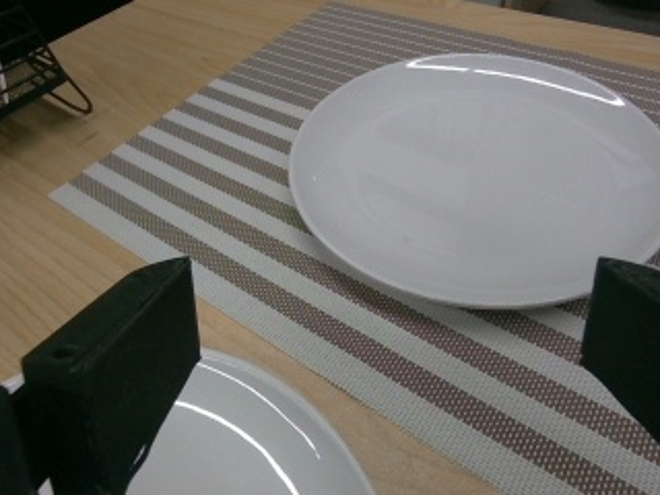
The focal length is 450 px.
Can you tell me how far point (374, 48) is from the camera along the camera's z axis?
1.167 ft

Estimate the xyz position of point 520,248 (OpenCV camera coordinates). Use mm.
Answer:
(92, 0, 212)

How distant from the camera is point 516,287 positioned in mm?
189

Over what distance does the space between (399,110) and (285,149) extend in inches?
3.07

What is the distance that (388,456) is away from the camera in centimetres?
16.6

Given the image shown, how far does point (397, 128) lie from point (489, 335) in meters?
0.146

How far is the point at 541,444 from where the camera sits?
0.529ft

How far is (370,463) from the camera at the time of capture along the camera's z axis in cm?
16.5

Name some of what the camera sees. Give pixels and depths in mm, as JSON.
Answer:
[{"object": "white plate", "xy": [483, 176], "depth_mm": 247}, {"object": "striped placemat", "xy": [225, 176], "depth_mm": 278}]

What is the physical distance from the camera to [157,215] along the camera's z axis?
10.36 inches

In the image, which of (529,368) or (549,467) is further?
(529,368)

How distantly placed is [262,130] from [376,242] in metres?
0.131

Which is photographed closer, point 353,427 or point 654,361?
point 654,361

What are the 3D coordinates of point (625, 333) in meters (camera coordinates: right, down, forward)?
(0.054, 0.016, 0.079)

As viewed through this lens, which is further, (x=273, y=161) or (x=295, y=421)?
(x=273, y=161)

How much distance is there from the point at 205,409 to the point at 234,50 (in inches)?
12.12

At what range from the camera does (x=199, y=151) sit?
0.971 feet

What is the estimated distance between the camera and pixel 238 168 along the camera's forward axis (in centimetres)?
28.1
